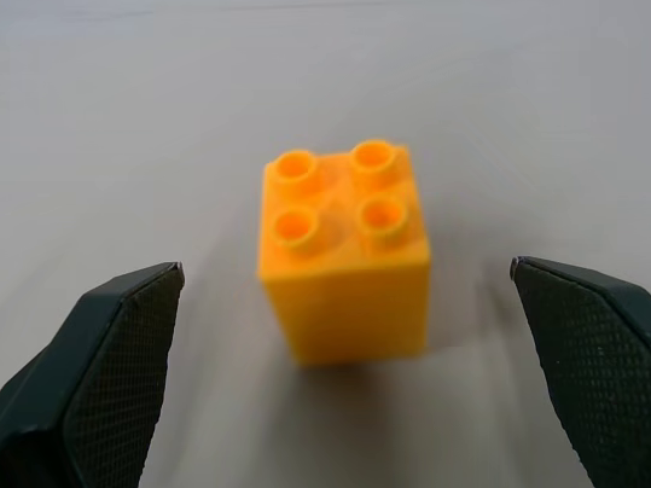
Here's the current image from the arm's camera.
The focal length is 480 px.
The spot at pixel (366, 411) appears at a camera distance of 10.2 centimeters.
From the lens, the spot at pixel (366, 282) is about 8.5 centimeters away.
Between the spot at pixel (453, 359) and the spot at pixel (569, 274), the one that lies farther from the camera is the spot at pixel (453, 359).
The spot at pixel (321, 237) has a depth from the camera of 8.6 centimeters.
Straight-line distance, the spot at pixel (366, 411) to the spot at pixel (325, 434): 1.0 centimeters.
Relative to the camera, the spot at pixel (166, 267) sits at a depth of 9.5 centimeters.
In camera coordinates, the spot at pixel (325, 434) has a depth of 9.8 centimeters.
